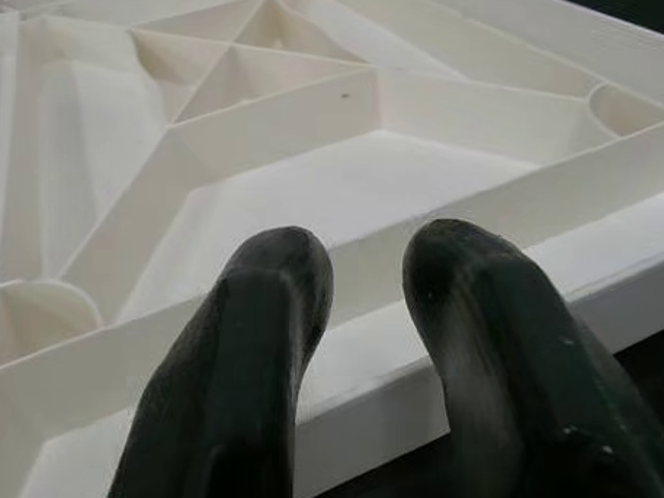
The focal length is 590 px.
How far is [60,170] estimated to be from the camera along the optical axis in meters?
0.276

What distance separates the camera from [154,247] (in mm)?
238

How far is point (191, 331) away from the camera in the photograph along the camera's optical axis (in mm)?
70

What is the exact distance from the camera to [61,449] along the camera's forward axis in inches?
5.95

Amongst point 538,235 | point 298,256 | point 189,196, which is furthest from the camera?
point 189,196

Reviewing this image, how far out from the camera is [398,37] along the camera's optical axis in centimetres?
37.6

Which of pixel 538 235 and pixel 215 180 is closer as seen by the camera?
pixel 538 235

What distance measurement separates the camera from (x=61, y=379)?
5.73 inches

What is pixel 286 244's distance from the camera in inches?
3.47

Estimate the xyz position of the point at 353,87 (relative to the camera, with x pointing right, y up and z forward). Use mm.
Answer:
(10, 78, 284)

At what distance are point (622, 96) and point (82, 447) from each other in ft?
0.687

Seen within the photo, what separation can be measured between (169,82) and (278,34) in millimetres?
76

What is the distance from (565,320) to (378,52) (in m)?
0.321

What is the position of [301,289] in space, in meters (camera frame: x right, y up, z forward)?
(-0.004, -0.005, 0.080)

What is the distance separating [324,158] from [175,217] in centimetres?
7.7

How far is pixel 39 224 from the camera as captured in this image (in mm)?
237

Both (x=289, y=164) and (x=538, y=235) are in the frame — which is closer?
(x=538, y=235)

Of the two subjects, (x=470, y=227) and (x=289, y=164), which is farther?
(x=289, y=164)

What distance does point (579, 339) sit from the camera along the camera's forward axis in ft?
0.216

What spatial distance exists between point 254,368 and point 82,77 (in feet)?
1.211

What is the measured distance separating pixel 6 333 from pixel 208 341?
0.404ft

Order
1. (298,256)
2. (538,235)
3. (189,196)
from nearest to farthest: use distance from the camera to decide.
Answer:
(298,256)
(538,235)
(189,196)

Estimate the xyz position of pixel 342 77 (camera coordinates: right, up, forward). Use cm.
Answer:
(0.5, 8.2, 28.0)
